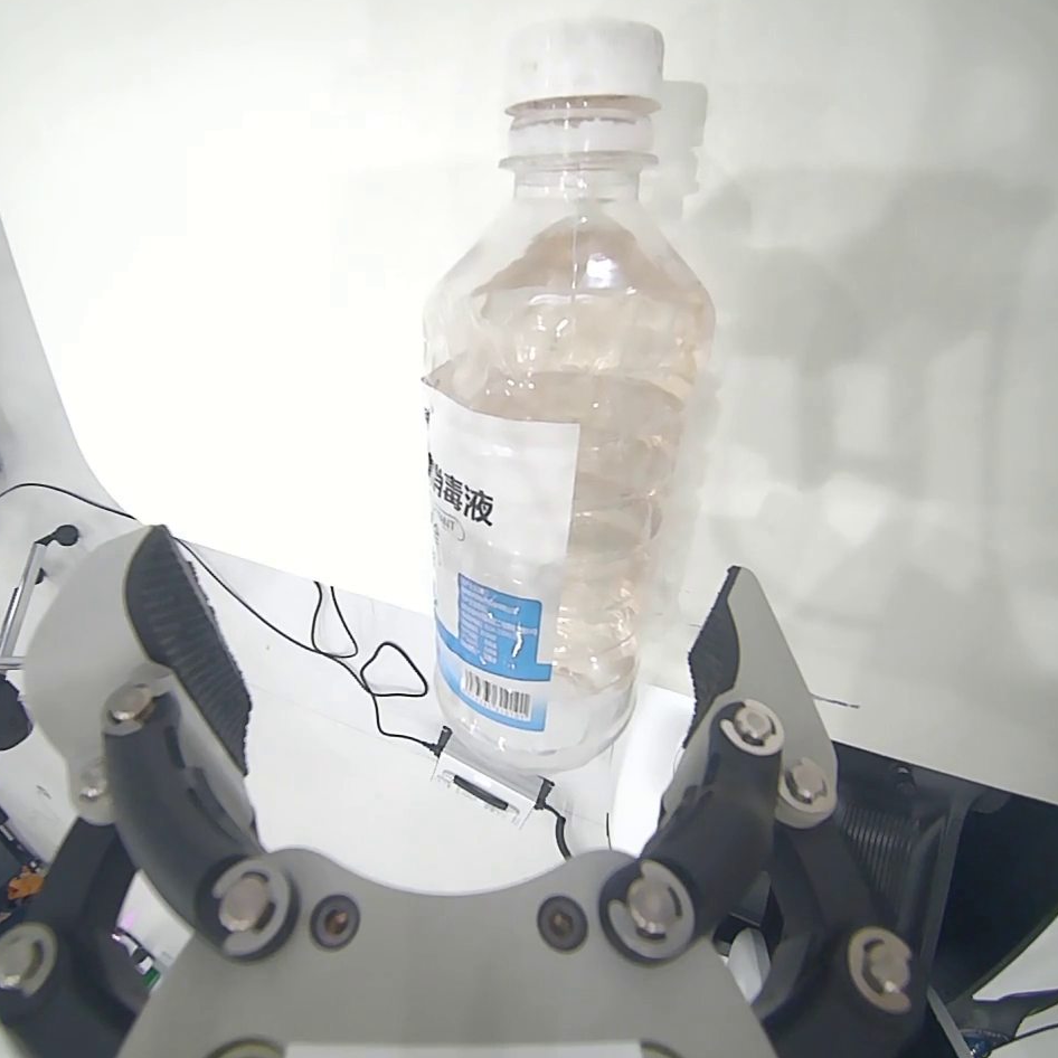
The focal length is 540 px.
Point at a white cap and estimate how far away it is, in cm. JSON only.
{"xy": [565, 58], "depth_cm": 8.0}
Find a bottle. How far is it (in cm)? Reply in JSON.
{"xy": [565, 341], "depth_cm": 9.7}
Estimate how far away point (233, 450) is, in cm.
23.9
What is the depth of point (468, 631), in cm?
13.3
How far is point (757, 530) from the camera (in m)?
0.161
